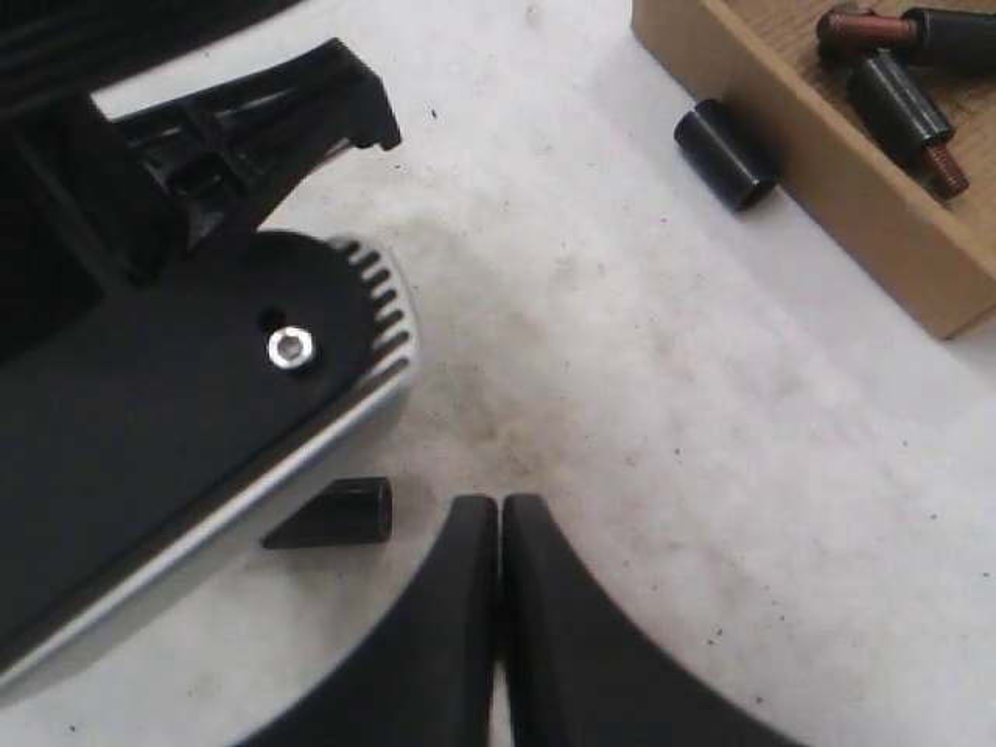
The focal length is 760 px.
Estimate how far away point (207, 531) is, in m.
0.09
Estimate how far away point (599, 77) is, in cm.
27.2
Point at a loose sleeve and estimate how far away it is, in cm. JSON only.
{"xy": [727, 153], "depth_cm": 24.1}
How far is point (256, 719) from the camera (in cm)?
20.2
